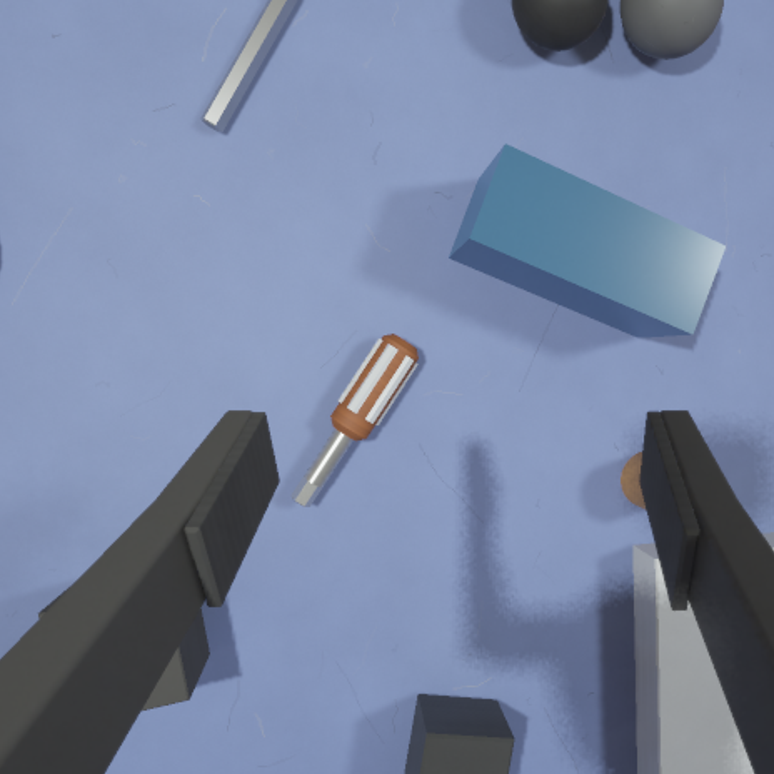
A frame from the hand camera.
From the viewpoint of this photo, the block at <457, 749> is 29 centimetres away.
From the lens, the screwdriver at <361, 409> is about 29 centimetres away.
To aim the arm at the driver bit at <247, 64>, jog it 10 centimetres left and 4 centimetres up.
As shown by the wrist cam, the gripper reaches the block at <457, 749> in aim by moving down.
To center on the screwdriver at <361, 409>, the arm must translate left.
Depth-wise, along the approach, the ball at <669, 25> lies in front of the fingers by 22 centimetres.
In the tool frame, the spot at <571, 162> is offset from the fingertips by 4 centimetres right, 0 centimetres up and 23 centimetres forward.
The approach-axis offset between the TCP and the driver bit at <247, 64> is 20 centimetres.
